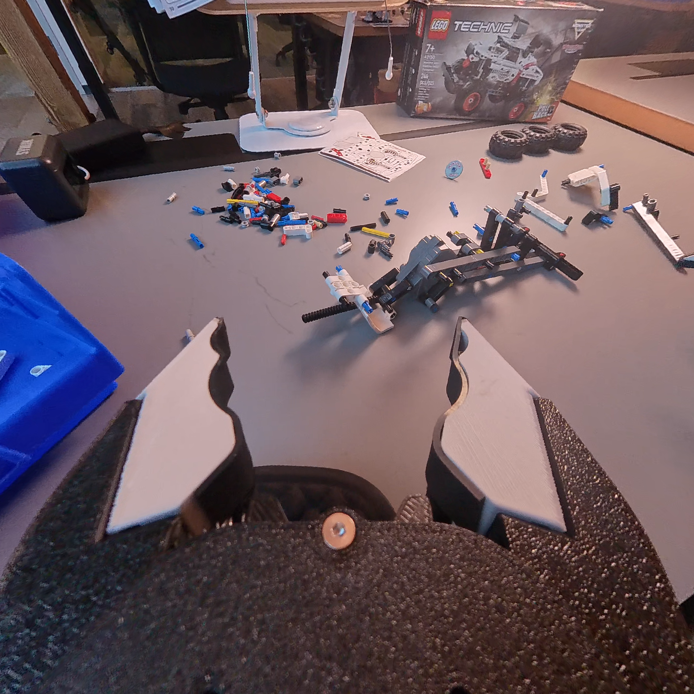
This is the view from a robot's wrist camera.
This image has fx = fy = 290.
Q: Between the spot at <305, 136> and the spot at <91, 10>, which is at greater depth?
A: the spot at <91, 10>
Q: From the camera, how far is the spot at <560, 498>? A rough figure will do.
A: 6 centimeters
Q: Depth check: which is nearer the camera, the spot at <371, 321> or the spot at <272, 111>?
A: the spot at <371, 321>
Q: If you stretched a string from the spot at <371, 321> straight to the spot at <91, 10>, how long would it be? A rough figure will do.
A: 426 centimeters
Q: What distance is the spot at <6, 195> from the camera at? A rough figure will do.
A: 36 centimeters
